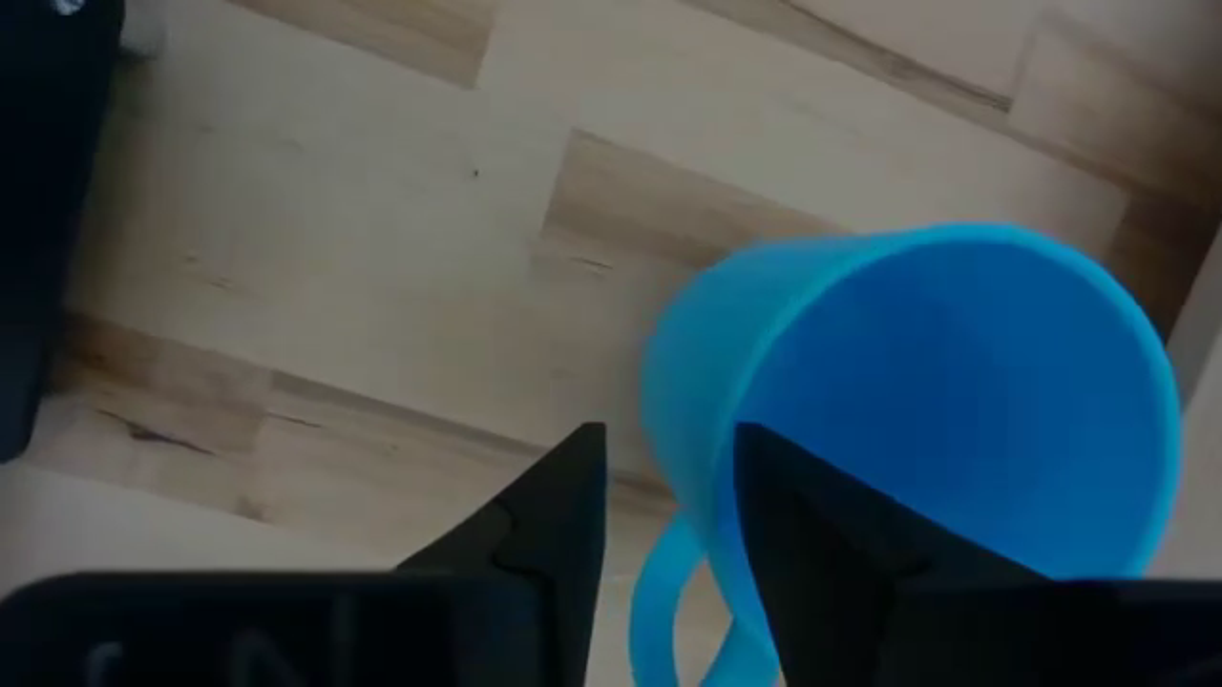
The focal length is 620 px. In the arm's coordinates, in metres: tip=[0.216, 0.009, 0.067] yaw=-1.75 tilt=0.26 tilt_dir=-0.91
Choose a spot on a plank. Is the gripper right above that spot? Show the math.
Plank: at (965, 37)
Spot straight below the gripper: (601, 370)
Gap right in the image: about 0.111 m
Gap up in the image: about 0.100 m
Image right, in the arm's axes = (cos(yaw), sin(yaw)) = (cos(-1.75), sin(-1.75)) = (-0.178, -0.984)
Image up, in the arm's axes = (-sin(yaw), cos(yaw)) = (0.984, -0.178)
Move = gap right * image right + gap up * image up = 0.111 * (-0.178, -0.984) + 0.100 * (0.984, -0.178) = (0.079, -0.127) m
Goal = tip + move = (0.216, 0.009) + (0.079, -0.127) = (0.295, -0.118) m
Length of the move = sqrt(0.079^2 + (-0.127)^2) = 0.150 m
Lined up (within 0.02 m)? 0.150 >= 0.02, so no
